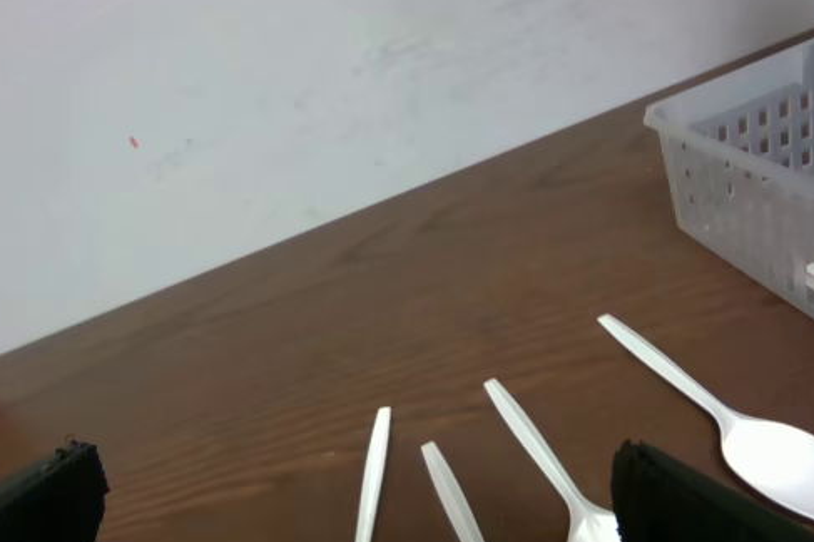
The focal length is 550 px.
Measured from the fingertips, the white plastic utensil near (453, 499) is 20.1 centimetres away.
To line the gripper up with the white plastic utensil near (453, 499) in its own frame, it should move 5.2 centimetres to the right and 14.7 centimetres down.
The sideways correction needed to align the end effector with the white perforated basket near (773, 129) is 27.6 centimetres to the right.
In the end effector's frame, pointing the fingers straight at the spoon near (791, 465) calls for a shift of 18.0 centimetres to the right and 9.2 centimetres down.
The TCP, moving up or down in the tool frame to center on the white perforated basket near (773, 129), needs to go 0.6 centimetres up.
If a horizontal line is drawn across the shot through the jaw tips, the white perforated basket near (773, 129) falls above it.
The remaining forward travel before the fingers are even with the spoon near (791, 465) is 9.3 centimetres.
